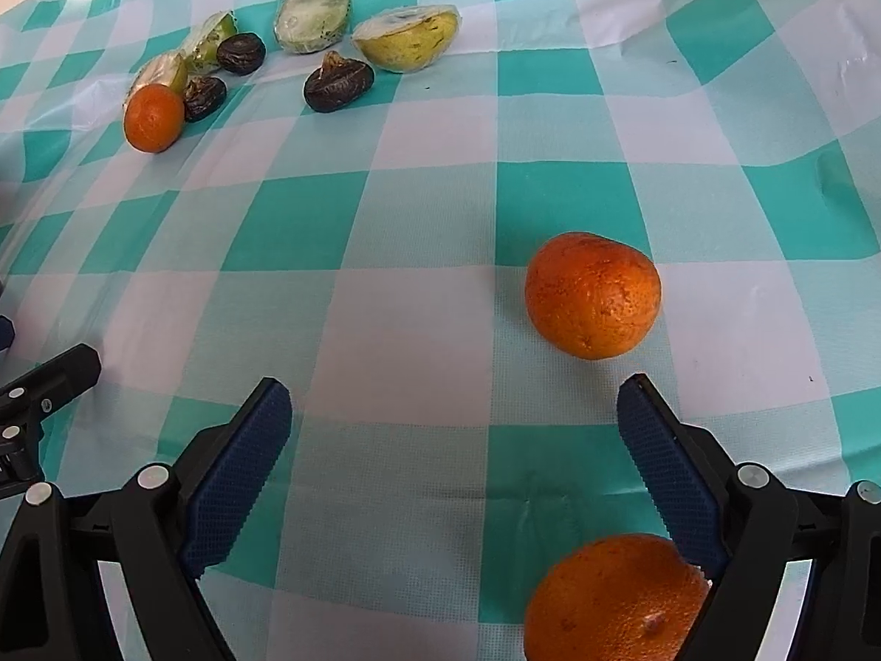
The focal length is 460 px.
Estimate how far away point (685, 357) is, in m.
0.127
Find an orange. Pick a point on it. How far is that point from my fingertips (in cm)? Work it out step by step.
Where the fingertips would meet: at (460, 388), depth ≈ 12.9 cm
Orange: at (594, 294), depth ≈ 11.1 cm
Ahead = object depth - fingertip depth = 11.1 - 12.9 = -1.8 cm
Right of the fingertips ≈ 3.4 cm
Down from the fingertips ≈ -2.9 cm
Total distance = √(ahead² + right² + down²) = √((-1.8)² + 3.4² + (-2.9)²) = 4.8 cm
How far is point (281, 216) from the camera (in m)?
0.191
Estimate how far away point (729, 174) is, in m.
0.174
